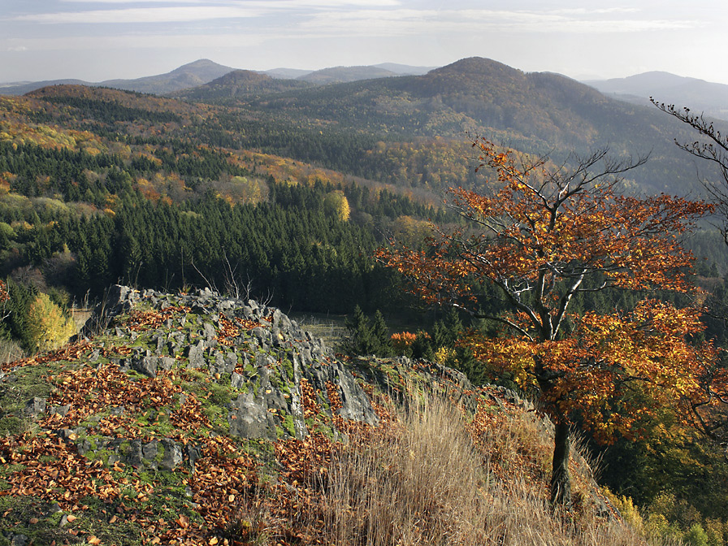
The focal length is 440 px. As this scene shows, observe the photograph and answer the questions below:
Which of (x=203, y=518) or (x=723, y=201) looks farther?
(x=723, y=201)

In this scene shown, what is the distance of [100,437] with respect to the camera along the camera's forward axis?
5.57 m

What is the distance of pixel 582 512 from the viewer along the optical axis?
756cm

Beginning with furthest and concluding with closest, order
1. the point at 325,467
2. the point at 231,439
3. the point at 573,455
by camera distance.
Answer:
the point at 573,455 > the point at 231,439 > the point at 325,467

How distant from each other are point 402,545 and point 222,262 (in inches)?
2305

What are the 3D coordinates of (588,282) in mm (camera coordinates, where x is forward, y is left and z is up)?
(46408, -23858, -1000)

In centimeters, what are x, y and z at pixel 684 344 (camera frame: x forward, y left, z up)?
(926, -681, -151)

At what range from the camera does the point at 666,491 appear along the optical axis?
26615mm

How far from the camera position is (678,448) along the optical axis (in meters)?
25.7

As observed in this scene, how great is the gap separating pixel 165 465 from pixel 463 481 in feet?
11.8

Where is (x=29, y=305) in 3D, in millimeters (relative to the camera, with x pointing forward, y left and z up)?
(35196, 26458, -2611)

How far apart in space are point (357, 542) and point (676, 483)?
30.6 meters

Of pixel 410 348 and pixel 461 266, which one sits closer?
pixel 461 266

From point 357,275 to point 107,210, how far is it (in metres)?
48.8

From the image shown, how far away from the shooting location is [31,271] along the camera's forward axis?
195 ft

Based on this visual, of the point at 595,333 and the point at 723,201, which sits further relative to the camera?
the point at 595,333

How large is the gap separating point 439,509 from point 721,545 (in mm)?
21453

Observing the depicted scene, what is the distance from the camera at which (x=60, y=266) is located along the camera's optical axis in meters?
60.2

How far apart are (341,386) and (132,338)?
4.26 m

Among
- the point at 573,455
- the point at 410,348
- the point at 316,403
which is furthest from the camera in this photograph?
the point at 410,348

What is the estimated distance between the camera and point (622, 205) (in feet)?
32.5

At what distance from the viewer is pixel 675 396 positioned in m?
9.22

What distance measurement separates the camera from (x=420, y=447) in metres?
5.14
